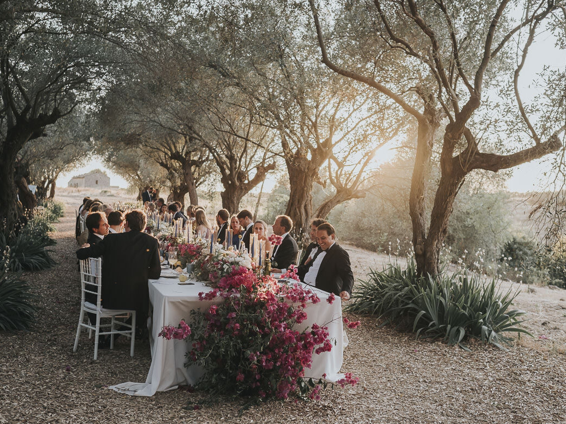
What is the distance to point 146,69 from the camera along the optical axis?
11.9 meters

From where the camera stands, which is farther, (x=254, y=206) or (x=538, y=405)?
(x=254, y=206)

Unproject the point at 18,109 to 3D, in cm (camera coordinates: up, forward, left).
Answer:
(307, 1527, 791)

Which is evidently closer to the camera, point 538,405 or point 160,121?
point 538,405

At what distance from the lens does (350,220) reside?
96.1 feet

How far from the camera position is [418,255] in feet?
29.3

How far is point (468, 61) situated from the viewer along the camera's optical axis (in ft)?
31.8

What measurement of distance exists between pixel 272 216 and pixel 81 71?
26217mm

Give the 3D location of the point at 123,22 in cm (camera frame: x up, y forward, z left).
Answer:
(332, 897, 280)

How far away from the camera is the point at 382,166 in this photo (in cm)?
1804

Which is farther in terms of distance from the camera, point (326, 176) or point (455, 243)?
point (455, 243)

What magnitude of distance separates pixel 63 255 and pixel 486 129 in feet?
38.7

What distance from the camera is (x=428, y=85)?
9.49 meters

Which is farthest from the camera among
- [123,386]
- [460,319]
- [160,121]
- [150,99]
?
[160,121]

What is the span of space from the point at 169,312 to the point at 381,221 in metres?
23.1

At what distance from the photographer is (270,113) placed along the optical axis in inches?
512

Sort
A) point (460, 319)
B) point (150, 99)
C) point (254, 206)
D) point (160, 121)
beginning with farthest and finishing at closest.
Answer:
point (254, 206) → point (160, 121) → point (150, 99) → point (460, 319)

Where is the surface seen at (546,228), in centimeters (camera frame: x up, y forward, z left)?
(-23, 704, -359)

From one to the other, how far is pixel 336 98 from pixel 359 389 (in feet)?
31.4

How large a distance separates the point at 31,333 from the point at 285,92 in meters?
8.30

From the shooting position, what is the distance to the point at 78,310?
817 centimetres

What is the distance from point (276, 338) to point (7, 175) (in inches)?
412

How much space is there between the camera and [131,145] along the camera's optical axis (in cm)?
2396
